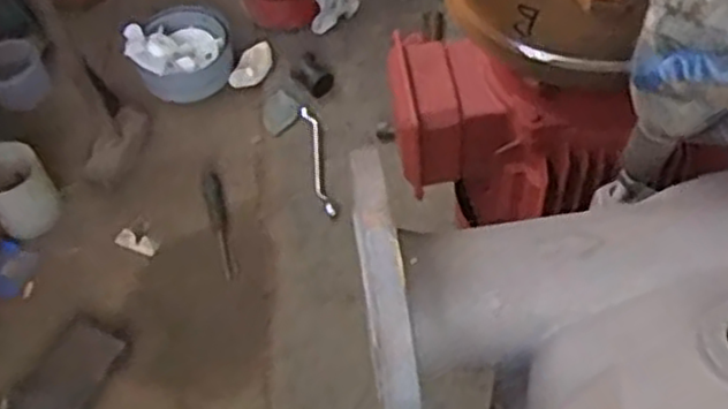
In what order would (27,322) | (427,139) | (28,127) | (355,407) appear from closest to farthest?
(427,139)
(355,407)
(27,322)
(28,127)

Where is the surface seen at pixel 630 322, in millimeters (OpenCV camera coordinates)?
(131, 58, 412)

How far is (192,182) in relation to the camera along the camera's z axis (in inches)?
56.45

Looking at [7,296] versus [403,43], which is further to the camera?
[7,296]

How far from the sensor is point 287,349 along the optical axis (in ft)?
4.004

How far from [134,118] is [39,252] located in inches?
10.97

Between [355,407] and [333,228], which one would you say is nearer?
[355,407]

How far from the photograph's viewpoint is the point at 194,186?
1.431 metres

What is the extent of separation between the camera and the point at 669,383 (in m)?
0.392

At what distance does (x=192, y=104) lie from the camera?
1519mm

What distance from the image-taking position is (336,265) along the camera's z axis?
50.91 inches

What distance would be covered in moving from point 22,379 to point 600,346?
110.6cm

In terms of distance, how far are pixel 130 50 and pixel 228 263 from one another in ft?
1.386

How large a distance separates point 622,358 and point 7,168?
3.821 feet

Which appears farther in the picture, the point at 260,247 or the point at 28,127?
the point at 28,127

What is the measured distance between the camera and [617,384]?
0.395m

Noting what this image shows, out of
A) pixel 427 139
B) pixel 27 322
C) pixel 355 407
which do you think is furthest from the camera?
pixel 27 322

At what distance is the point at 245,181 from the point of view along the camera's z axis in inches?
55.82

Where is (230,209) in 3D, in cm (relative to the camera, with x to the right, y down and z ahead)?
(-22.2, 0.8, 138.7)

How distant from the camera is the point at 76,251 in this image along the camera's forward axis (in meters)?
1.362

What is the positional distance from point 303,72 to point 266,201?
26.5cm

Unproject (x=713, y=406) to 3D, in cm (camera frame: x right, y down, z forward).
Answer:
(15.8, 9.1, 38.1)

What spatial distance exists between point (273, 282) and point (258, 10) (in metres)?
0.541
